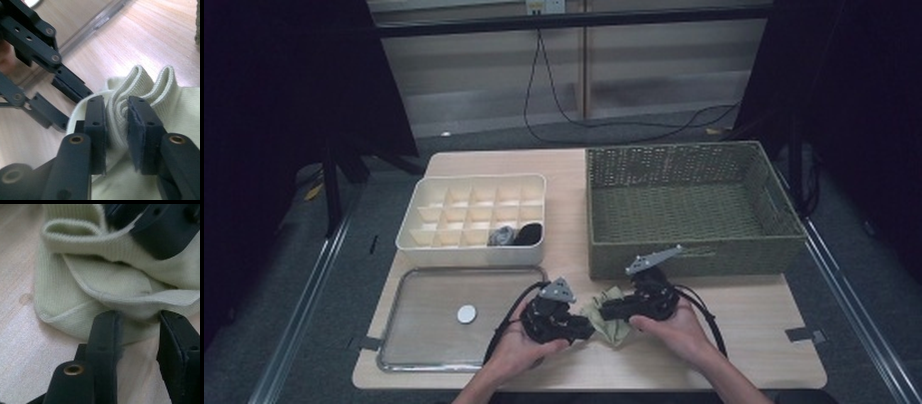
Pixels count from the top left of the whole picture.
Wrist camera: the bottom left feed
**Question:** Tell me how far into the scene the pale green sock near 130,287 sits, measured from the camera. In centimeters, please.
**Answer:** 9.7cm

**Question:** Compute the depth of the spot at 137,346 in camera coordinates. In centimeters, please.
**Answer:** 10.8cm

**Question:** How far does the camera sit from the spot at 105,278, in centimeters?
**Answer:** 9.6cm

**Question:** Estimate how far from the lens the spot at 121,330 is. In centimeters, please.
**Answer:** 9.5cm

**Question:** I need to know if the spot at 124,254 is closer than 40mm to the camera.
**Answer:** no

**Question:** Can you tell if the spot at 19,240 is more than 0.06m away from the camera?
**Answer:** yes

